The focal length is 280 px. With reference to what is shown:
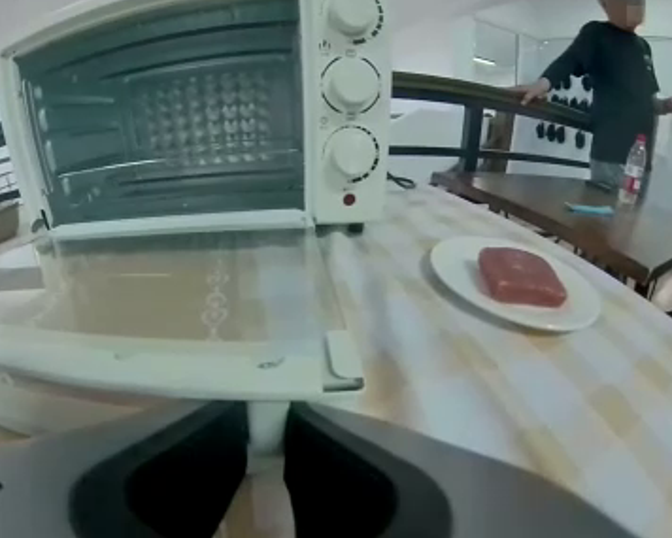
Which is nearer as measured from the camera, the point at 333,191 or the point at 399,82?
the point at 333,191

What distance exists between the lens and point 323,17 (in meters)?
0.196

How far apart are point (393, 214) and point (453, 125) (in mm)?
2617

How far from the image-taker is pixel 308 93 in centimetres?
22.9

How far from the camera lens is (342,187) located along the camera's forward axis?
0.277m

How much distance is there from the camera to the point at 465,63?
3.122 m

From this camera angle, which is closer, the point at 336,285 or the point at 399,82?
the point at 336,285

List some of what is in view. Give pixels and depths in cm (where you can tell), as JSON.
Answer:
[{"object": "red slab", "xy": [520, 284], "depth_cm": 21.4}, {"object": "white toaster oven", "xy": [168, 106]}, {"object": "white door handle", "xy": [265, 425]}]

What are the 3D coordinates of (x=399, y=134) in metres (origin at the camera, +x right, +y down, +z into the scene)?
(0.587, -1.167, 2.402)

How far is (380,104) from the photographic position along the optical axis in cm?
24.1

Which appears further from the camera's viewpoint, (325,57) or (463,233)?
(463,233)

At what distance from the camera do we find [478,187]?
68.9 cm

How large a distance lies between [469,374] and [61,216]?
444mm

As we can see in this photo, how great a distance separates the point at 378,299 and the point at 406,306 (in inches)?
0.85

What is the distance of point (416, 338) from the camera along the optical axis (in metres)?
0.184

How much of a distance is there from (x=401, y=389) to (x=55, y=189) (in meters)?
0.420

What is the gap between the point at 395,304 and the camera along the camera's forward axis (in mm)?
214

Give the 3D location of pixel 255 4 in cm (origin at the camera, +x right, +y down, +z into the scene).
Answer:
(-6.0, -24.0, 19.3)
